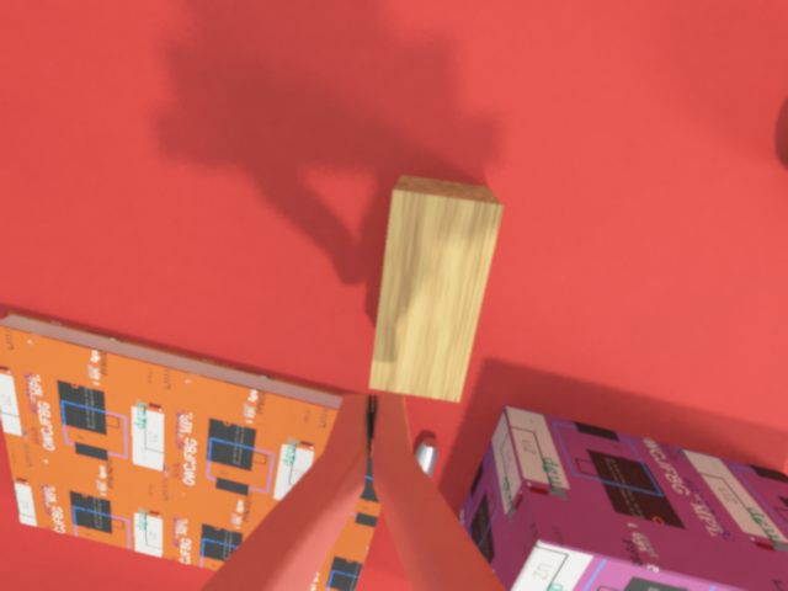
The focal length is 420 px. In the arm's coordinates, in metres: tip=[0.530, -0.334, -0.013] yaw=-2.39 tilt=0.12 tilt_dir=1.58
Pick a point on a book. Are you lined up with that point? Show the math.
Book: at (161, 446)
Going straight down, the gripper lands at: (383, 369)
Gap right in the picture ≈ -0.128 m
Gap up in the picture ≈ -0.071 m
Picture right, in the arm's axes = (cos(yaw), sin(yaw)) = (cos(-2.39), sin(-2.39)) = (-0.731, -0.683)
Picture up, in the arm's axes = (-sin(yaw), cos(yaw)) = (0.683, -0.731)
Move = gap right × picture right + gap up × picture up = -0.128 × (-0.731, -0.683) + (-0.071) × (0.683, -0.731) = (0.045, 0.139) m
New position = tip + move = (0.530, -0.334) + (0.045, 0.139) = (0.575, -0.195) m
Length of the move = √(0.045² + 0.139²) = 0.146 m
Lined up (within 0.02 m)? 0.146 ≥ 0.02, so no
